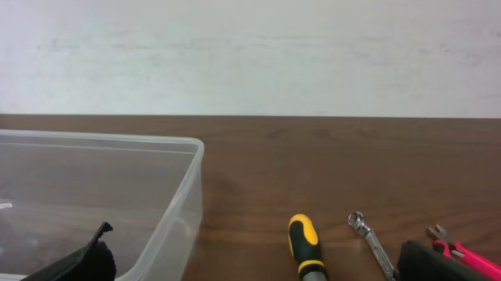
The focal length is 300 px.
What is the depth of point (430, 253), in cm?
8.2
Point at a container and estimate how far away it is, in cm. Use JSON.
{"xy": [52, 182], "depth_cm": 32.2}
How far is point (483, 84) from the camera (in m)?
0.561
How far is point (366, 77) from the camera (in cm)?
56.5
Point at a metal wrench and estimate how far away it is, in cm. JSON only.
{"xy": [356, 221], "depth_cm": 33.8}
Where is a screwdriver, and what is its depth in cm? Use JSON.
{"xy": [303, 237], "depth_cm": 28.9}
